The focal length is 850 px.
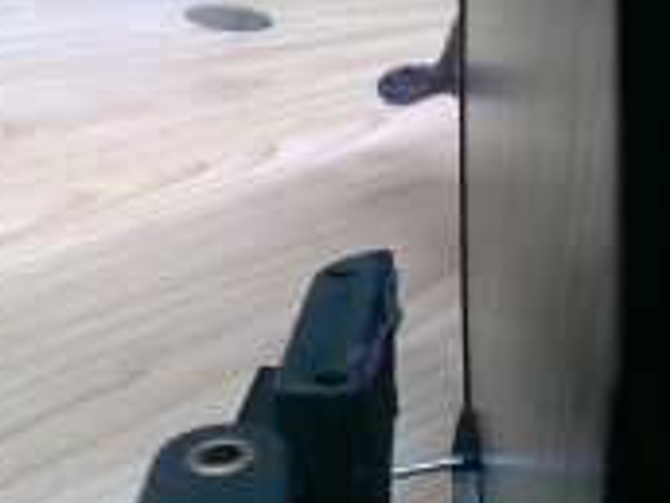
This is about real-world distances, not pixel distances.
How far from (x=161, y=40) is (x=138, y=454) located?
30.0 centimetres

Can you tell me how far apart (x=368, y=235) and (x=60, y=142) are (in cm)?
12.9

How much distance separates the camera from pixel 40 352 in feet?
0.762

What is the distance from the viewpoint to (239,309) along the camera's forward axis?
0.258m

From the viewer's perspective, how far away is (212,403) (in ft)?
0.726

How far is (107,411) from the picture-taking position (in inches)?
8.51

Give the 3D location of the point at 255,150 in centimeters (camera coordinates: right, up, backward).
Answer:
(-3.1, 4.1, -35.5)

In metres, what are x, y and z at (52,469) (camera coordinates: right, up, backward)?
(-0.063, -0.050, -0.198)

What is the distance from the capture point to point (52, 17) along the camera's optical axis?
467 millimetres

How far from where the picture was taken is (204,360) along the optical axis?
0.236 m

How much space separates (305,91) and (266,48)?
0.195 ft

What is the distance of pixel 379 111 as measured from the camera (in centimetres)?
40.7

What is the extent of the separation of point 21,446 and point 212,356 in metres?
0.054

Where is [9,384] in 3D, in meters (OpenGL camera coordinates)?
(-0.081, -0.034, -0.222)

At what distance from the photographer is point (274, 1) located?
0.544 metres

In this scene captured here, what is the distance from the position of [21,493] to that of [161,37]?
316 mm

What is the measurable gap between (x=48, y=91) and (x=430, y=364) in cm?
22.8

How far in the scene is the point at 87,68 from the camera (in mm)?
412
